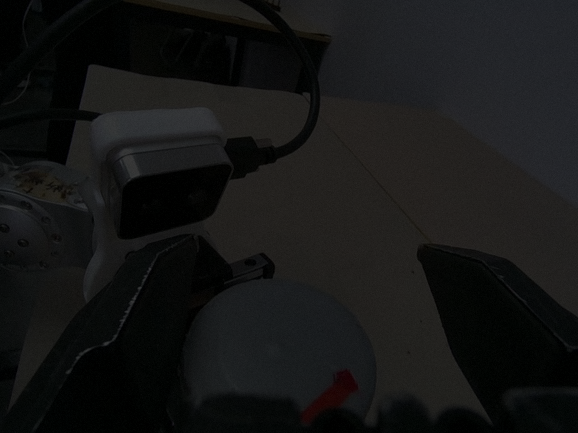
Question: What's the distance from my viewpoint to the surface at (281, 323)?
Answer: Approximately 3.6 inches.

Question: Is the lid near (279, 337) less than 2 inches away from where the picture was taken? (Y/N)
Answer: N

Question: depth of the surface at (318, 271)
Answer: I'd say 13.1 inches.

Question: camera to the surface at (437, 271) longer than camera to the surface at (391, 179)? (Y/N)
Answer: N

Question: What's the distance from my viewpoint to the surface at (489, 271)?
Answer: Approximately 2.9 inches.

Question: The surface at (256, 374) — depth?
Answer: Depth: 3.1 inches.

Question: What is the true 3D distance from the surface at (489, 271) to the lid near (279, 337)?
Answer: The distance is about 2.0 inches.

